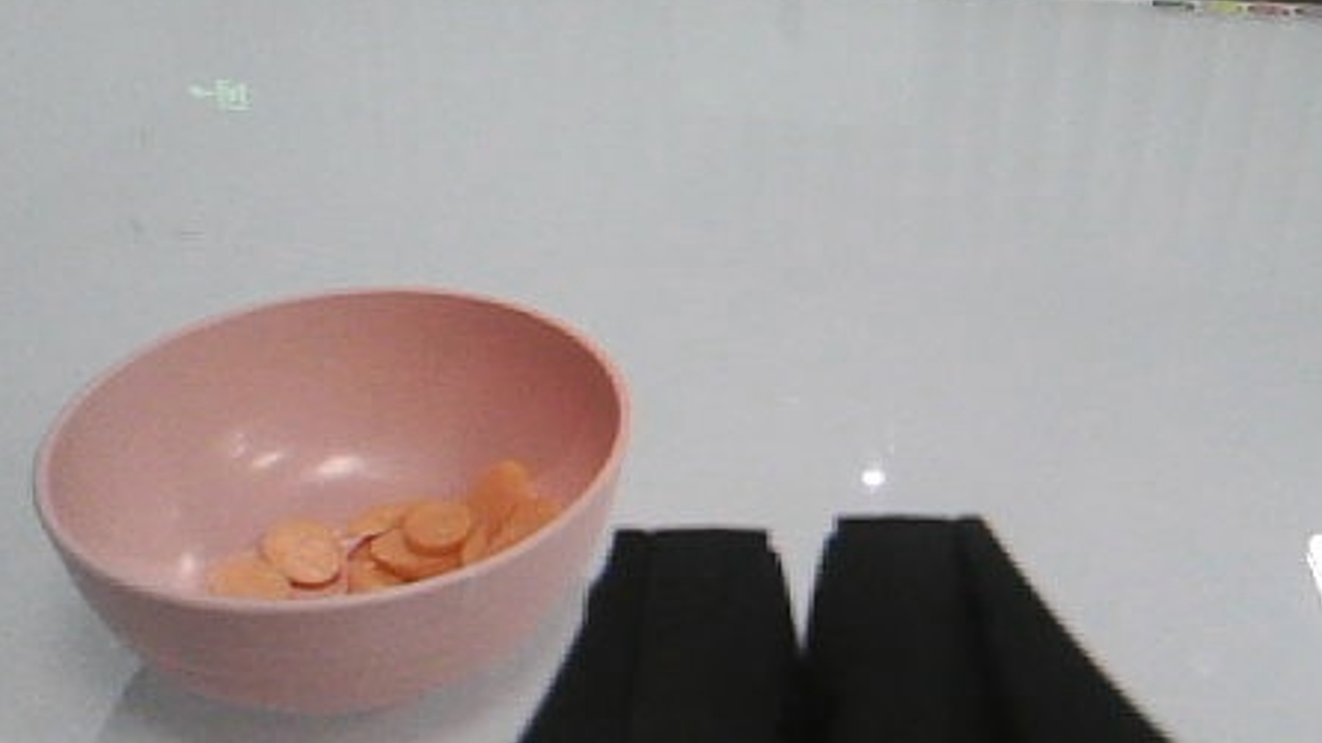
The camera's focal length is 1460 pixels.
The estimated width of the bowl at pixel (316, 408) is 12.3 centimeters.
The depth of the bowl at pixel (316, 408) is 40.9 centimeters.
